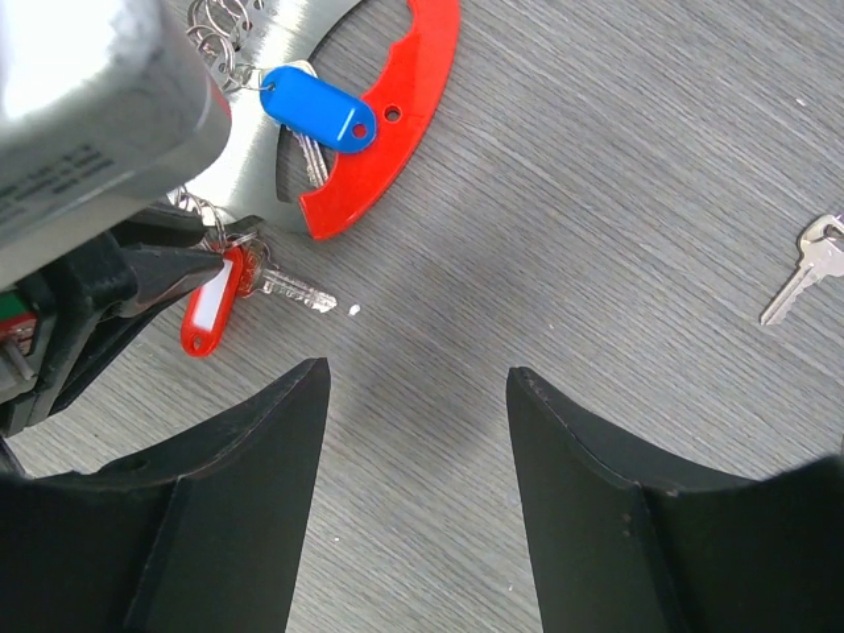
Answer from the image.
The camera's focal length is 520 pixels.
If this image had been mistakenly mirrored left-to-right, on which side of the red-tagged key near column 209, row 309 would the silver key near column 822, row 257 appear, left or right?
Left
Scanning the picture right to left like Arabic text, which would you reach first, the silver key near column 822, row 257 or the red curved grip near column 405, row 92?
The silver key
If the screen darkens row by row starting at the bottom, which of the red-tagged key near column 209, row 309 or the red curved grip goes dark first?
The red-tagged key
In the picture, is moving to the red-tagged key near column 209, row 309 from the centre a move away from or towards the right edge?
Away from
